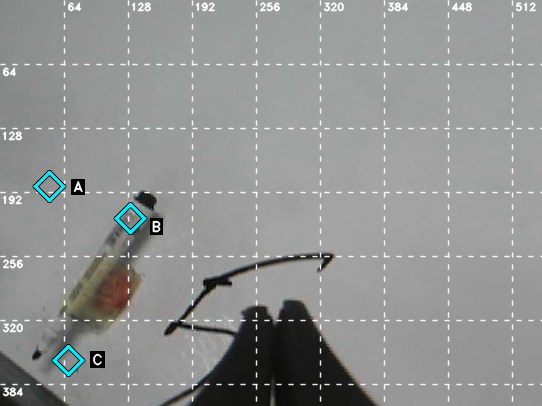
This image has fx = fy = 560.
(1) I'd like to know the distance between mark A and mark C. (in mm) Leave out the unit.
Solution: 144
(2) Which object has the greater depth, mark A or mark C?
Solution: mark A
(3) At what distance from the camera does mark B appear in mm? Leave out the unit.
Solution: 367
